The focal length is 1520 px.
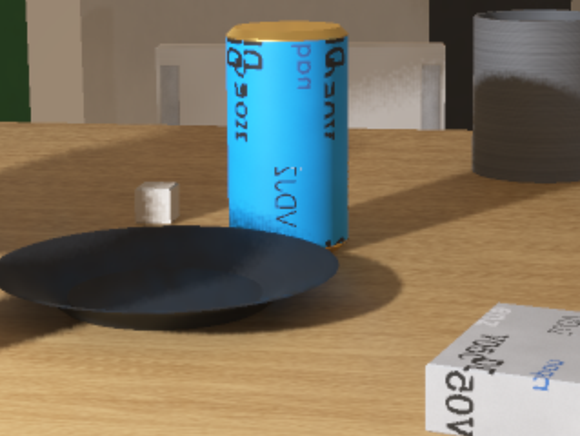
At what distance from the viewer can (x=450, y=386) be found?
1.818 ft

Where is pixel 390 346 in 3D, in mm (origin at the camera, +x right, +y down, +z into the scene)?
(43, 56, 664)

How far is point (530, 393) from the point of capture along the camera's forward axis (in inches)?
21.34

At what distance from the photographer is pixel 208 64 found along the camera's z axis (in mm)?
2204

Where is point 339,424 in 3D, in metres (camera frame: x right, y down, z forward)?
(0.018, 0.077, 0.570)

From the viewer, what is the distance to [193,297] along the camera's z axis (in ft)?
2.388

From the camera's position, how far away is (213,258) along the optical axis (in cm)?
78.5

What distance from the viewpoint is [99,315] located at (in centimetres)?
67.9

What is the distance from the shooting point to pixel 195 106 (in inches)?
87.37

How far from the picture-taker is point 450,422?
55.7 centimetres

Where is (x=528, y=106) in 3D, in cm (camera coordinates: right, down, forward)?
(15.6, -7.3, 100.0)

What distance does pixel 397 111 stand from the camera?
2.201 m
